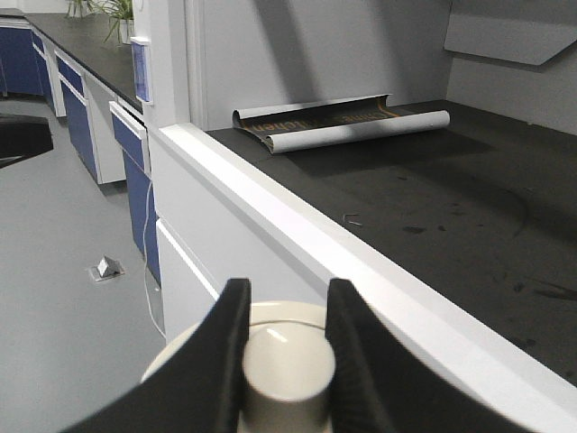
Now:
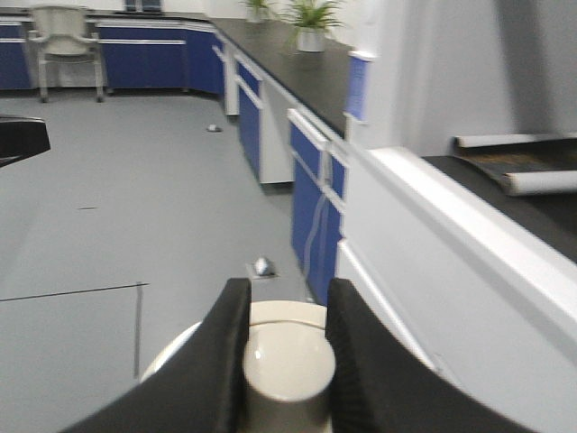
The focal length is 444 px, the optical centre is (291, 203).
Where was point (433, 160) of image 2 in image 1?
[218, 132]
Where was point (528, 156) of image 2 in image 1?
[299, 122]
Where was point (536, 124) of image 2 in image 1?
[304, 95]
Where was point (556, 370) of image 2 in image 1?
[285, 277]
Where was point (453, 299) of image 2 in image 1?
[229, 244]
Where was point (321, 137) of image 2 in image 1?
[140, 126]
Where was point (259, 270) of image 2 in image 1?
[101, 271]
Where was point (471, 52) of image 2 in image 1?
[235, 34]
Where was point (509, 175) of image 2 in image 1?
[271, 136]
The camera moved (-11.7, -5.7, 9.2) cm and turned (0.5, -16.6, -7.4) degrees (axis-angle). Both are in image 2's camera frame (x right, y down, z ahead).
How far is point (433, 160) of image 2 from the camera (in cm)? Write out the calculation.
Match in image 1: (218, 132)
Lens distortion: small
Corrected for the turn = (218, 132) rotated by (-0.5, 16.6, 7.4) degrees = (357, 136)
Shift in x = 357 − 433 = -76 px
Pixels from centre = 357 − 291 = 66 px
Depth = (focal length × move right − pixels from centre × move ahead) ÷ shift = (444 × (-11.7) − 66 × 9.2) ÷ (-76) = (-5194.8 − 607.2) ÷ (-76) = -5802 ÷ (-76) = 76.3 cm
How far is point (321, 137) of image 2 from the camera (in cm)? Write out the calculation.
Match in image 1: (140, 126)
Lens distortion: small
Corrected for the turn = (140, 126) rotated by (-0.5, 16.6, 7.4) degrees = (284, 124)
Shift in x = 284 − 321 = -37 px
Pixels from centre = 284 − 291 = -7 px
Depth = (focal length × move right − pixels from centre × move ahead) ÷ shift = (444 × (-11.7) − (-7) × 9.2) ÷ (-37) = (-5194.8 − (-64.4)) ÷ (-37) = -5130.4 ÷ (-37) = 138.7 cm
